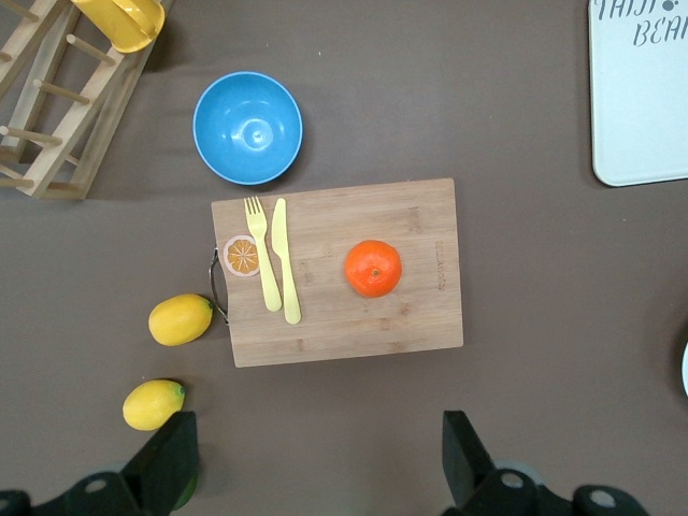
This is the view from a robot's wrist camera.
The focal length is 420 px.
depth reading for the orange located at [240, 255]: 57.1 cm
the fruit located at [373, 262] left/right of gripper: right
the orange located at [240, 255] lateral offset from the jaws: 13.7 cm left
the fruit located at [373, 262] z distance from camera: 52.1 cm
the wooden cutting board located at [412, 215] relative to gripper: 9.8 cm right, 9.0 cm up and 41.3 cm forward
